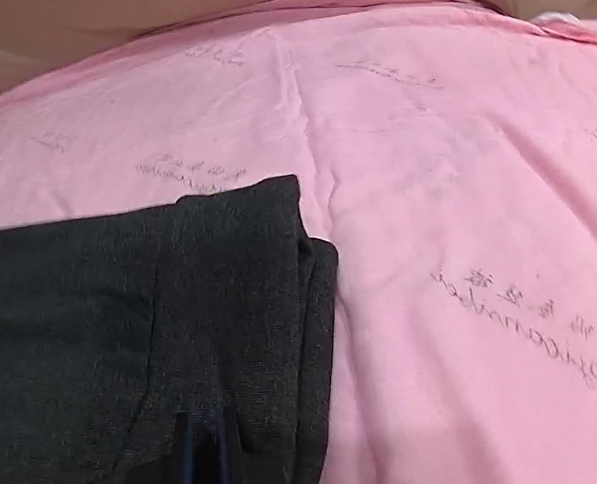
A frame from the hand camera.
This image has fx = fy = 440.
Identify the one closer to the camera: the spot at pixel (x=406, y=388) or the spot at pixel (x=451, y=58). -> spot at pixel (x=406, y=388)
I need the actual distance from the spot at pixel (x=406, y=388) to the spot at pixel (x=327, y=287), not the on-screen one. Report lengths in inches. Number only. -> 2.0
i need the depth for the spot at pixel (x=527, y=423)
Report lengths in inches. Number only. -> 5.0
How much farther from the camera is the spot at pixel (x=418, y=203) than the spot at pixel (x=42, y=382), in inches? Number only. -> 3.1
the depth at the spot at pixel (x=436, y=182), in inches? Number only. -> 9.2
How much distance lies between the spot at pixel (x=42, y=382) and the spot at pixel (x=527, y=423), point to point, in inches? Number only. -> 7.1
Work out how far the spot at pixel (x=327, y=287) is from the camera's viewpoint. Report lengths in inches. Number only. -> 6.8
